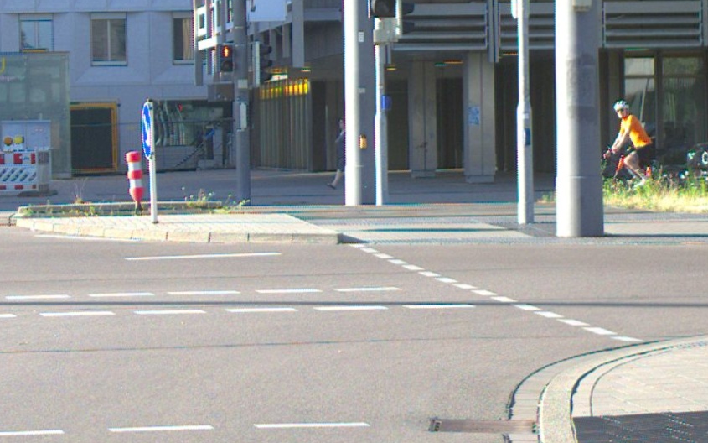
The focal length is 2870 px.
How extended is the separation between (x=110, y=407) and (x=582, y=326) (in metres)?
6.05

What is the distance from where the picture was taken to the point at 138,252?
27.7 metres

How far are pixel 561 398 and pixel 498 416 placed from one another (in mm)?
924

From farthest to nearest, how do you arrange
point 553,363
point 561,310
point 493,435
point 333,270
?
1. point 333,270
2. point 561,310
3. point 553,363
4. point 493,435

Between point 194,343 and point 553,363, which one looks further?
point 194,343

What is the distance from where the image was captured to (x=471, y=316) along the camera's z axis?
2075cm

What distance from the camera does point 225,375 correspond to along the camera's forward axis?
1614 centimetres

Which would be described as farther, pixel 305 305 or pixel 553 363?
pixel 305 305

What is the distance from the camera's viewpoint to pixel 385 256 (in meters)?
26.7

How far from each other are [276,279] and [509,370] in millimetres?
8071

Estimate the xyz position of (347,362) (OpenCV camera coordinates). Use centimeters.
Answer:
(-4, 83, 1704)

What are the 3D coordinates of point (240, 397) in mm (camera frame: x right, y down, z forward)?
(-585, 904, 14871)

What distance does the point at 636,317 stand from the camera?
20518 millimetres

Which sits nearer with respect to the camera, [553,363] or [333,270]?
[553,363]

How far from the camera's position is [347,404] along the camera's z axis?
48.0 feet

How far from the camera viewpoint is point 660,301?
2209 centimetres

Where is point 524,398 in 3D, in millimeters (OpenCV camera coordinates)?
(881, 912, 14988)

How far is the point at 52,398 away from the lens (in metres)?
14.9

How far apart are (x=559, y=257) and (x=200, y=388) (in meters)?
11.7

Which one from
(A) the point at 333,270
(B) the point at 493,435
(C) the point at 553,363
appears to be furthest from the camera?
(A) the point at 333,270

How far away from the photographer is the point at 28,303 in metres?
21.9

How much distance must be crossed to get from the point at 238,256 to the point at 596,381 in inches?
453

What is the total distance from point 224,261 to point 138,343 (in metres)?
8.08
